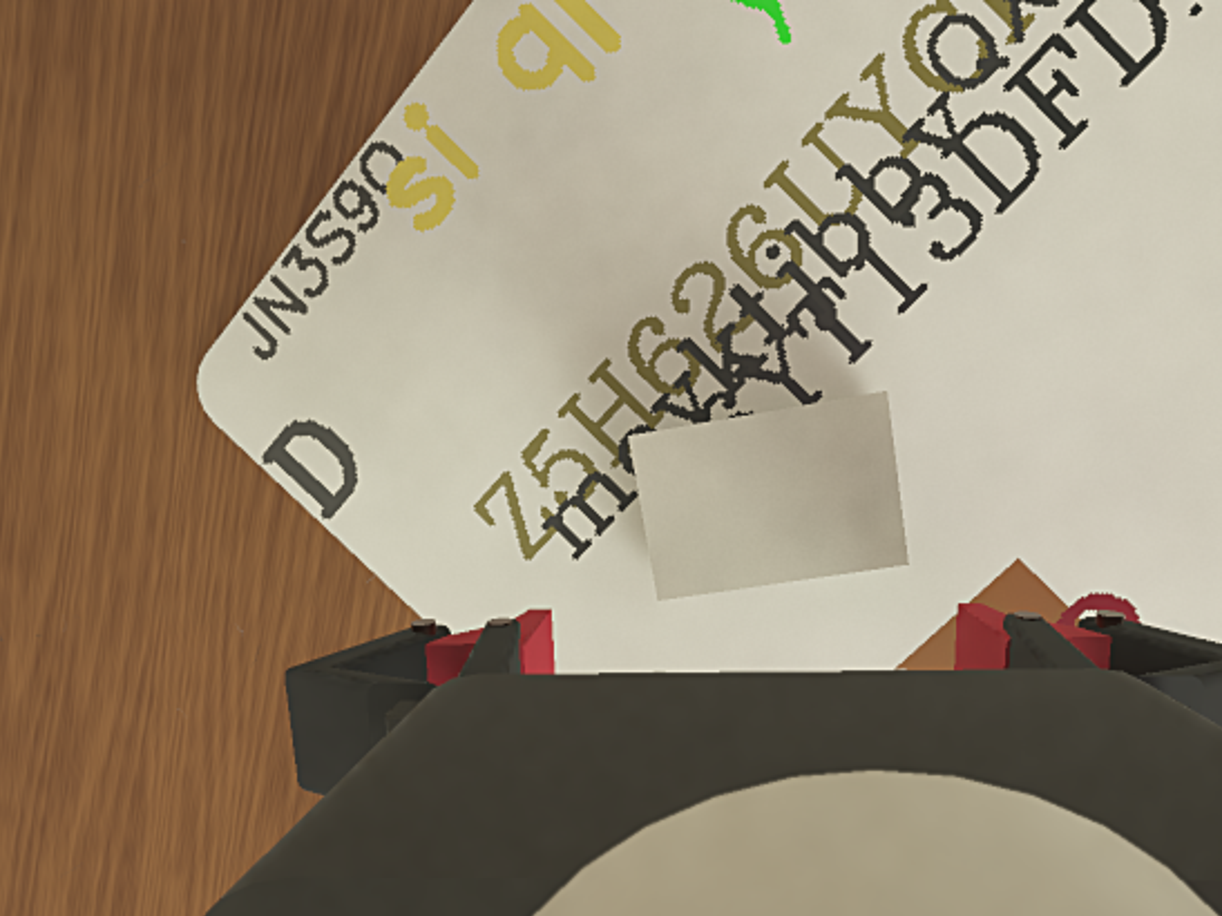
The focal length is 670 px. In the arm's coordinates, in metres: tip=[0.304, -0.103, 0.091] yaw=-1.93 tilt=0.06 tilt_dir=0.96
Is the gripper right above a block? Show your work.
Block: at (771, 497)
Spot straight below the gripper: (750, 607)
Gap right in the image ≈ 0.005 m
Gap up in the image ≈ 0.032 m
Image right, in the arm's axes = (cos(yaw), sin(yaw)) = (cos(-1.93), sin(-1.93)) = (-0.352, -0.936)
Image up, in the arm's axes = (-sin(yaw), cos(yaw)) = (0.936, -0.352)
Move = gap right * image right + gap up * image up = 0.005 * (-0.352, -0.936) + 0.032 * (0.936, -0.352) = (0.028, -0.016) m
Target = tip + move = (0.304, -0.103) + (0.028, -0.016) = (0.332, -0.119) m
Distance to move = sqrt(0.028^2 + (-0.016)^2) = 0.032 m
Lined up (within 0.02 m)? 0.032 >= 0.02, so no
